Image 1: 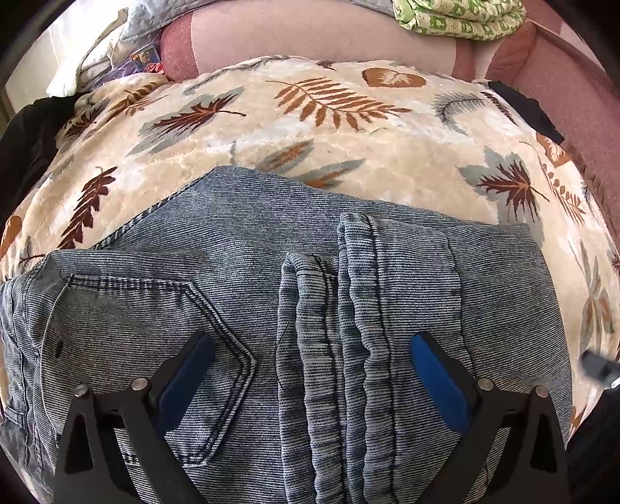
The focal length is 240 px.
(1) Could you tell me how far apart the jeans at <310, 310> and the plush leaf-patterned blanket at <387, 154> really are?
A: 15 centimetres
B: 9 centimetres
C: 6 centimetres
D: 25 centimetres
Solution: A
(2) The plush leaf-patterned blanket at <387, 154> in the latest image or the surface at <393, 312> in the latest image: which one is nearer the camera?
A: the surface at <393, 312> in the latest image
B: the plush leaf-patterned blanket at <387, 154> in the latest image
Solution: A
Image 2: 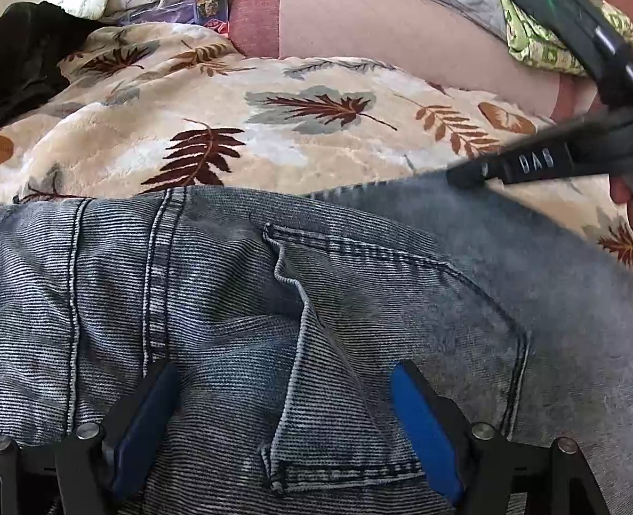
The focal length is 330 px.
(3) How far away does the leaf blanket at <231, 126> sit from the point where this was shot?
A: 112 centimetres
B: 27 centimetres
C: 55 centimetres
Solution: B
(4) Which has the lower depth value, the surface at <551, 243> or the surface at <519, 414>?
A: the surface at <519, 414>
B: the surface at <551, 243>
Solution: A
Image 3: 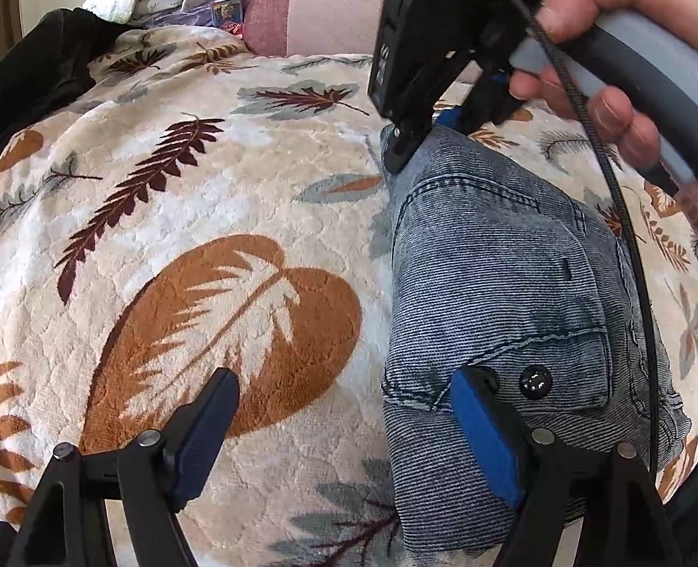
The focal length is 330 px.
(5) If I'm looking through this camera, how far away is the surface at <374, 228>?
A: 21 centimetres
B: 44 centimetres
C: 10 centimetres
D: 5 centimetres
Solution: A
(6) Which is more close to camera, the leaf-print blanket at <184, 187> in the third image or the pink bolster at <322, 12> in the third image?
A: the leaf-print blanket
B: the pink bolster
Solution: A
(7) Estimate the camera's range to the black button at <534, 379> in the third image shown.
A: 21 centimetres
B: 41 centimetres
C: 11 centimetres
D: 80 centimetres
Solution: C
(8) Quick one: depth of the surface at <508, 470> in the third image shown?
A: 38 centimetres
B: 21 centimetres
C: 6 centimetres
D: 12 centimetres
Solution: C
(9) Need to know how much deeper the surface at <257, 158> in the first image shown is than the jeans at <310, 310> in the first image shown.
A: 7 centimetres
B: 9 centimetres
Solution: A
